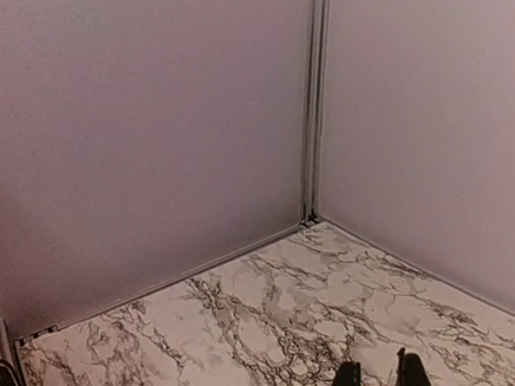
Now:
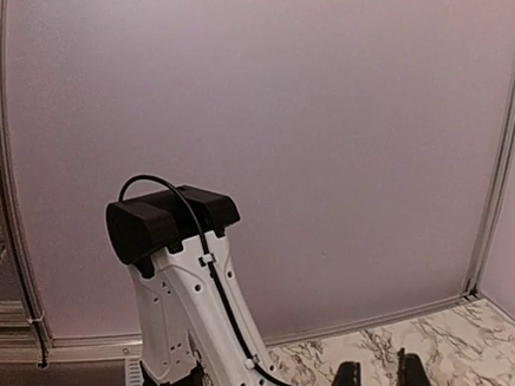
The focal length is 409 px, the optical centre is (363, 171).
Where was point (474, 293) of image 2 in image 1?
[313, 218]
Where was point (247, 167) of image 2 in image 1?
[16, 110]
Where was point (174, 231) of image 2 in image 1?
out of view
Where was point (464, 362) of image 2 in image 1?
[307, 294]
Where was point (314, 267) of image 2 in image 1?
[118, 216]
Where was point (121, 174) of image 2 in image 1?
out of view
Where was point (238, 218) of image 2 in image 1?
moved
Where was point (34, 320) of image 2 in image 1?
out of view
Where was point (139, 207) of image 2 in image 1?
moved
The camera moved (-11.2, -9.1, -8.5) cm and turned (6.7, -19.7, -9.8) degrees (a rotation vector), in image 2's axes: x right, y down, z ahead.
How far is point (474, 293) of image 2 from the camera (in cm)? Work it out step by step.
Same point in image 1: (313, 218)
Lens distortion: too large to triangulate
Estimated depth ≈ 106.2 cm
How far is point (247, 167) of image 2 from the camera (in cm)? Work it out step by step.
Same point in image 1: (16, 110)
Lens distortion: too large to triangulate
Estimated depth ≈ 68.1 cm
